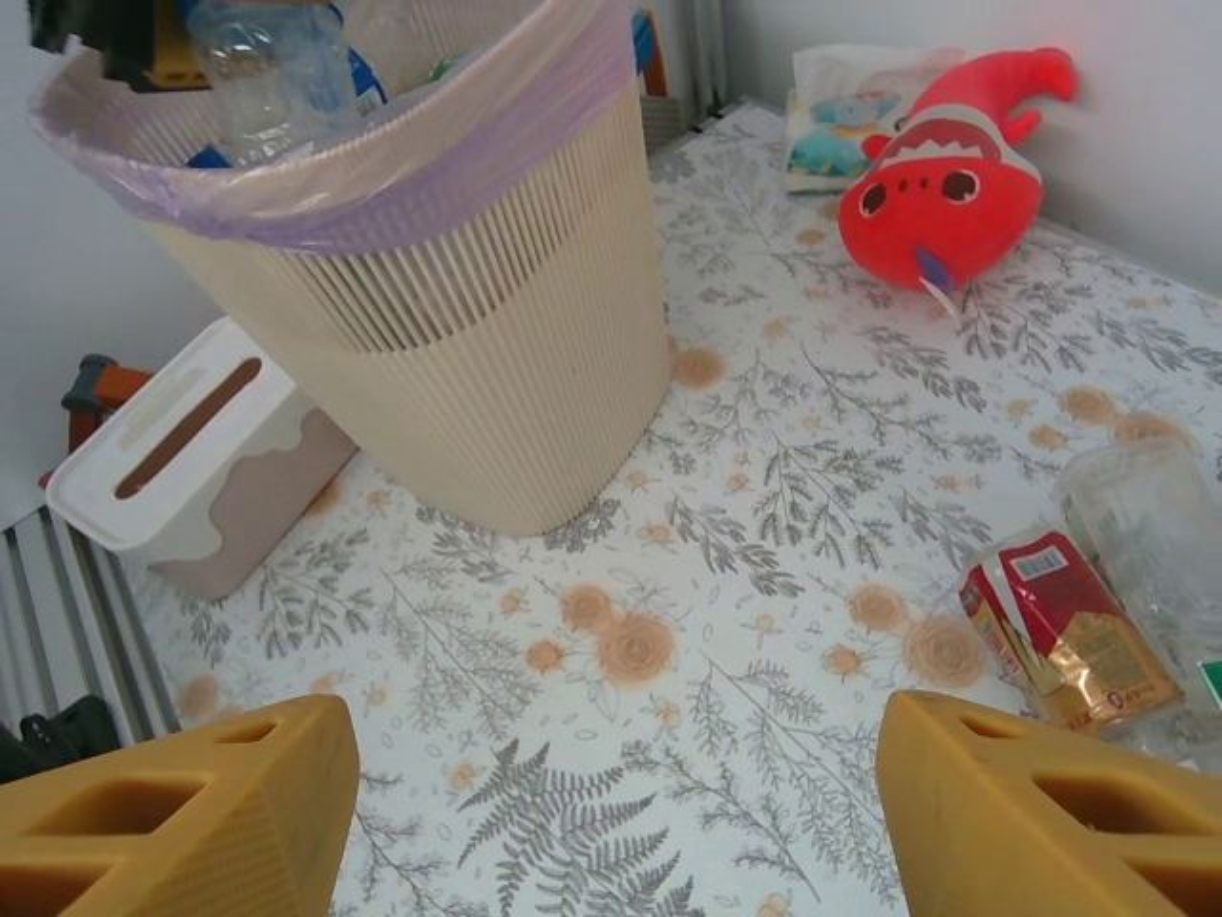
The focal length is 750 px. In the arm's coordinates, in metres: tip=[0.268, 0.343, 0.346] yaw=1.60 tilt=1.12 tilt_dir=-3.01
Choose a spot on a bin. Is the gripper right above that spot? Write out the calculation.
Bin: pixel (442, 289)
Where the gripper would land: below the picture
Gap right in the picture: about -0.097 m
Gap up in the picture: about 0.224 m
Picture right, in the arm's axes = (cos(yaw), sin(yaw)) = (cos(1.60), sin(1.60)) = (-0.029, 1.000)
Picture up, in the arm's axes = (-sin(yaw), cos(yaw)) = (-1.000, -0.029)
Move = gap right * picture right + gap up * picture up = -0.097 * (-0.029, 1.000) + 0.224 * (-1.000, -0.029) = (-0.221, -0.103) m
Target = tip + move = (0.268, 0.343) + (-0.221, -0.103) = (0.047, 0.240) m
Distance to move = sqrt((-0.221)^2 + (-0.103)^2) = 0.244 m
Lined up (within 0.02 m)? 0.244 >= 0.02, so no
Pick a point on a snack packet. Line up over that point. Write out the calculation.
Snack packet: pixel (1054, 631)
Where the gripper would land: below the picture
Gap right in the picture: about 0.153 m
Gap up in the picture: about 0.118 m
Picture right, in the arm's axes = (cos(yaw), sin(yaw)) = (cos(1.60), sin(1.60)) = (-0.029, 1.000)
Picture up, in the arm's axes = (-sin(yaw), cos(yaw)) = (-1.000, -0.029)
Move = gap right * picture right + gap up * picture up = 0.153 * (-0.029, 1.000) + 0.118 * (-1.000, -0.029) = (-0.122, 0.150) m
Target = tip + move = (0.268, 0.343) + (-0.122, 0.150) = (0.146, 0.493) m
Distance to move = sqrt((-0.122)^2 + 0.150^2) = 0.193 m
Lined up before moving (within 0.02 m)? 0.193 >= 0.02, so no
